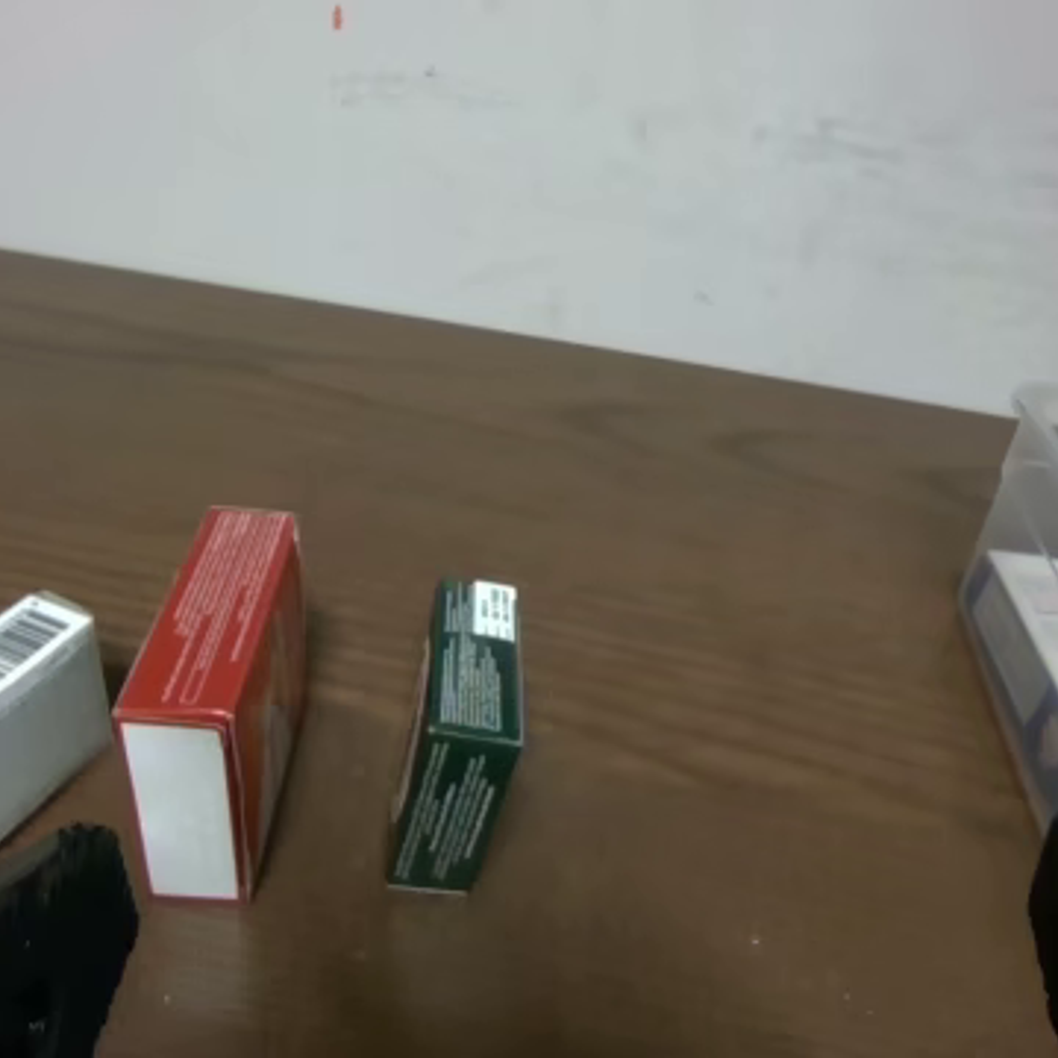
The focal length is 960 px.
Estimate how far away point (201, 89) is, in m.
0.550
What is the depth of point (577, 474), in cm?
47.5
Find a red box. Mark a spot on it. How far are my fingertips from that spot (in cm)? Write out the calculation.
Where the fingertips would meet: pixel (551, 870), depth ≈ 9.5 cm
Red box: pixel (210, 709), depth ≈ 22.2 cm
Ahead = object depth - fingertip depth = 22.2 - 9.5 = 12.7 cm
Right of the fingertips ≈ -8.1 cm
Down from the fingertips ≈ 0.8 cm
Straight-line distance = sqrt(ahead^2 + right^2 + down^2) = sqrt(12.7^2 + (-8.1)^2 + 0.8^2) = 15.1 cm
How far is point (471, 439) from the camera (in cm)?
49.2
